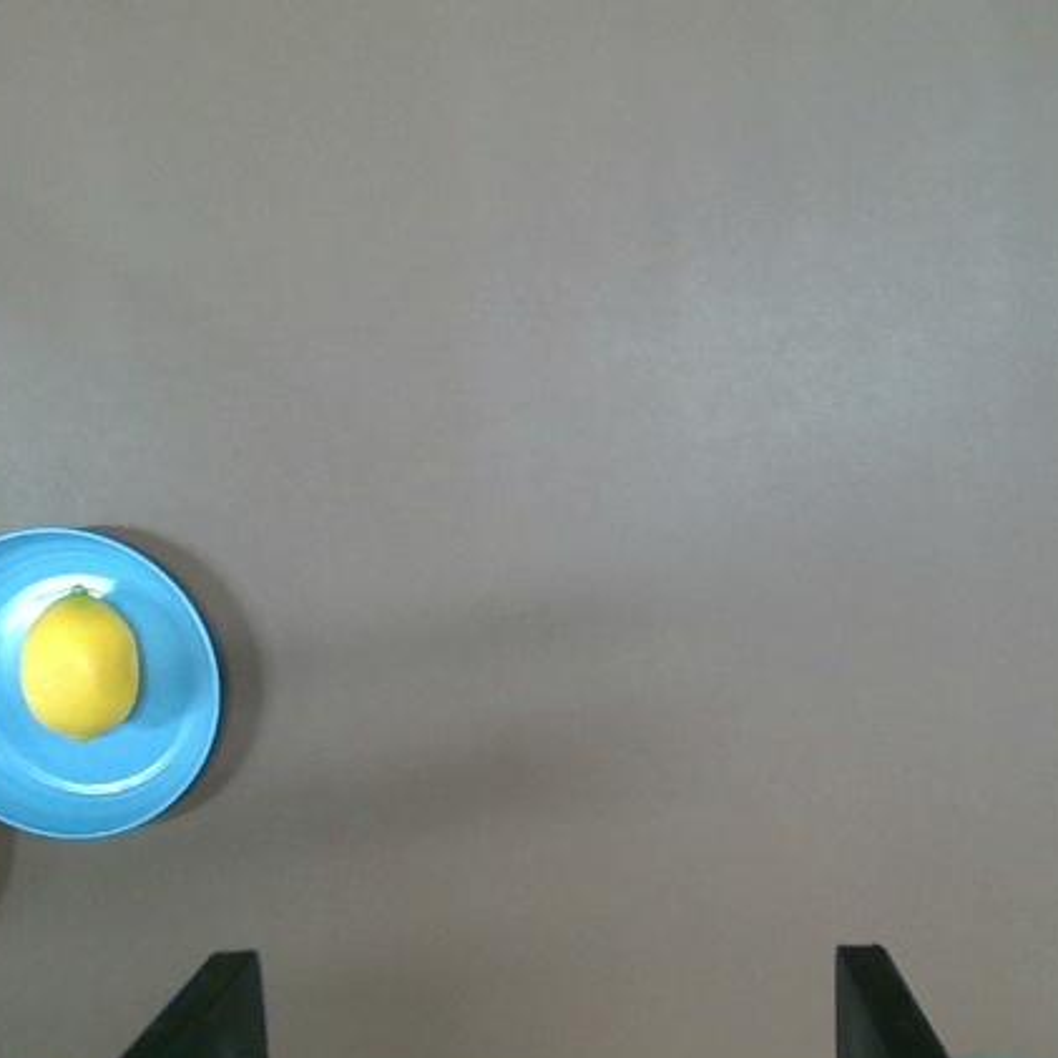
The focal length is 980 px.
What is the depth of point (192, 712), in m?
0.626
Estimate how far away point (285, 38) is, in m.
0.574
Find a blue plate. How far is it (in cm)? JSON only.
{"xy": [54, 785], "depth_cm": 63.5}
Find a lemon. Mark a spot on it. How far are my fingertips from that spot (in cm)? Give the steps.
Where the fingertips would meet: at (552, 961), depth ≈ 16.4 cm
Lemon: at (76, 664), depth ≈ 56.6 cm
Forward = object depth - fingertip depth = 56.6 - 16.4 = 40.2 cm
Right of the fingertips ≈ -30.6 cm
Down from the fingertips ≈ -2.6 cm
Distance = sqrt(forward^2 + right^2 + down^2) = sqrt(40.2^2 + (-30.6)^2 + (-2.6)^2) = 50.6 cm
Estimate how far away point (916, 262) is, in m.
0.579
